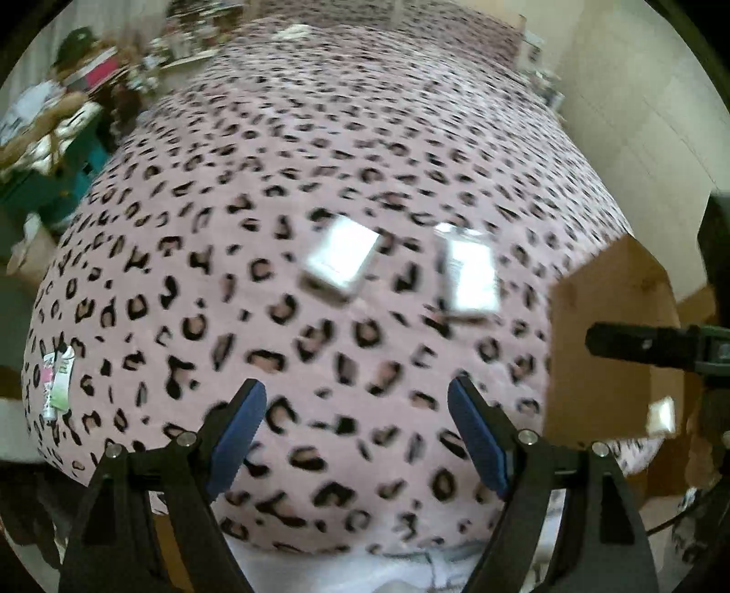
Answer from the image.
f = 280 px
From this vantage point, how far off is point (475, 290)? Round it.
Approximately 31 centimeters.

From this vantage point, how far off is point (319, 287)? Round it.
Approximately 32 centimeters.

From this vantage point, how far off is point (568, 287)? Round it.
Approximately 32 centimeters.

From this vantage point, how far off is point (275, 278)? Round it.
Approximately 32 centimeters.

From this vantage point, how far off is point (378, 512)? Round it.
Approximately 23 centimeters.

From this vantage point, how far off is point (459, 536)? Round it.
Approximately 23 centimeters.

